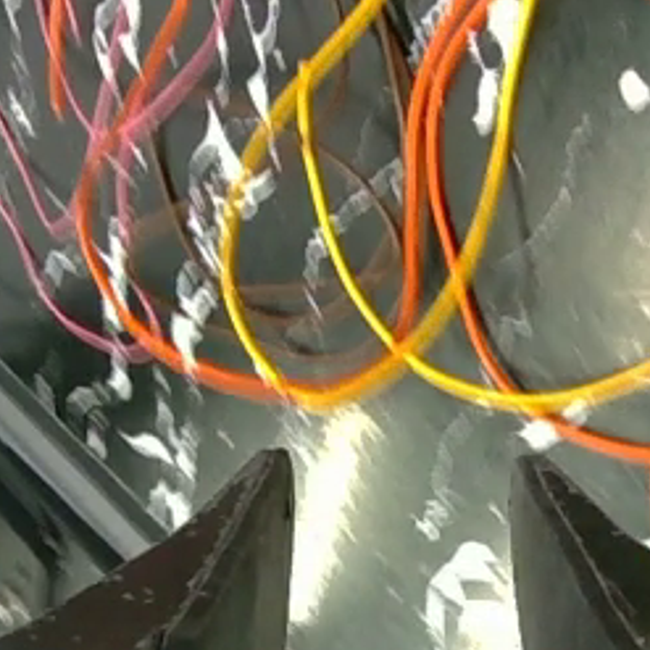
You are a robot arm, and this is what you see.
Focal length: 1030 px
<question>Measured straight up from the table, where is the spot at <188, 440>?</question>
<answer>0.00 m.</answer>
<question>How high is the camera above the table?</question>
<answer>0.17 m.</answer>
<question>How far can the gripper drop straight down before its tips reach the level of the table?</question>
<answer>0.07 m.</answer>
